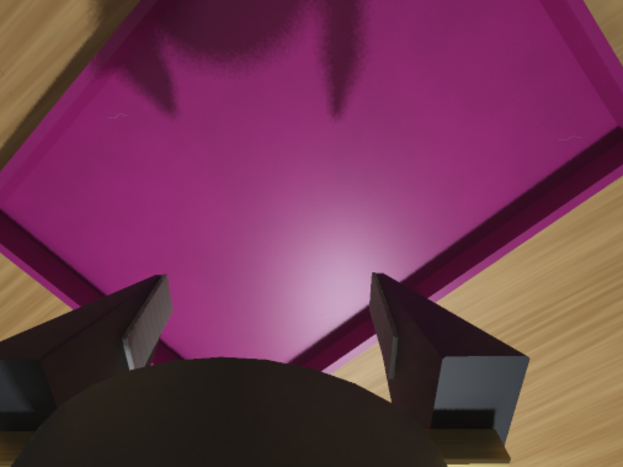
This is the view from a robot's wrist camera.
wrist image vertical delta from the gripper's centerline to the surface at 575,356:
3in down
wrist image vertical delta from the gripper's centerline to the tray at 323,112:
2in up
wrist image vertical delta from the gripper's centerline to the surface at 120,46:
3in up
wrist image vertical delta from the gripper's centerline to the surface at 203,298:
2in down
